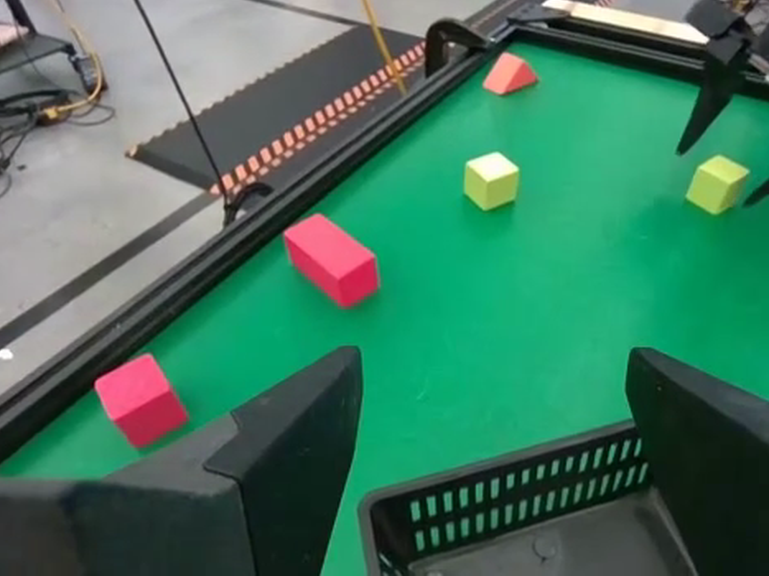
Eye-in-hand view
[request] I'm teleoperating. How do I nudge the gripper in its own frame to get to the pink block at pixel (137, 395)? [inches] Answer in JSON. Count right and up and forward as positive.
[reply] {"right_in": -6.6, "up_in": -3.5, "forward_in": 5.4}
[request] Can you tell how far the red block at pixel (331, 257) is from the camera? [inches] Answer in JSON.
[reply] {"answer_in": 13.4}
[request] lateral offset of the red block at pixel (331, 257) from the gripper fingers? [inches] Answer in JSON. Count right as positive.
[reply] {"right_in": -3.3}
